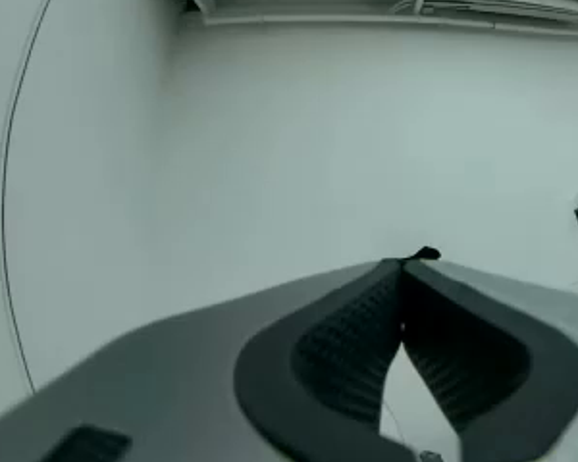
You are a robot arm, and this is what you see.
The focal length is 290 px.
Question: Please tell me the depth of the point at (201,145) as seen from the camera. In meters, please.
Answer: 1.46

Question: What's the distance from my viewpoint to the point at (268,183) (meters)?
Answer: 1.39

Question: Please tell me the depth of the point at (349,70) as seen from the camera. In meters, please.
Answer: 1.44

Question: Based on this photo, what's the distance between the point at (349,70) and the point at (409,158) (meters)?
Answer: 0.63

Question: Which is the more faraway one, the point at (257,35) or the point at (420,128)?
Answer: point at (257,35)

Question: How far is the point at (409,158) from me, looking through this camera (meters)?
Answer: 1.33

